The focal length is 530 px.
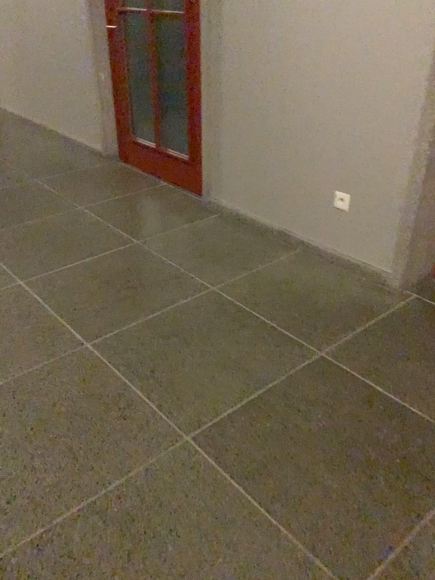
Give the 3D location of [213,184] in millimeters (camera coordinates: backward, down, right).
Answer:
(-3369, -676, -27)

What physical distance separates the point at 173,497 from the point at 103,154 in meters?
3.35

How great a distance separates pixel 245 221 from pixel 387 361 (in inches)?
54.9

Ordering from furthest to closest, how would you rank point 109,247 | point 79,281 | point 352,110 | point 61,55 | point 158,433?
point 61,55
point 109,247
point 79,281
point 352,110
point 158,433

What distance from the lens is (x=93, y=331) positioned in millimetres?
2289

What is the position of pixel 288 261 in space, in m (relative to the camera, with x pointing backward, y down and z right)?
(-2.83, -0.15, 0.38)

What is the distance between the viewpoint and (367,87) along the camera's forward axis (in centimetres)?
231

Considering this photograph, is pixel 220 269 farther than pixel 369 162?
Yes

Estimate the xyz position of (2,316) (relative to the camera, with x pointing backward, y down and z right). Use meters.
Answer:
(-2.39, 0.12, -0.98)

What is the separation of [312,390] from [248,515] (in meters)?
0.59

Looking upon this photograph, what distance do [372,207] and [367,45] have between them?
72cm

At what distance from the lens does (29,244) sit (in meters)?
3.02

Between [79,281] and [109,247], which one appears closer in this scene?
[79,281]

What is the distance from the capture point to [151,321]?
2.36m

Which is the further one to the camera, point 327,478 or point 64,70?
point 64,70

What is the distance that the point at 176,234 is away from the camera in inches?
123

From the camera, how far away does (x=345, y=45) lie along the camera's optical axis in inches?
91.3

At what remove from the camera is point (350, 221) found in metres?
2.65

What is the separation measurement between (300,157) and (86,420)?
171 cm

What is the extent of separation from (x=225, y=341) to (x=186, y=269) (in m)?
0.66

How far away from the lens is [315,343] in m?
2.22

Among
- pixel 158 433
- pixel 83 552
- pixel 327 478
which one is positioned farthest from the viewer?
pixel 158 433

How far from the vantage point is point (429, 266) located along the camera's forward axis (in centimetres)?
261
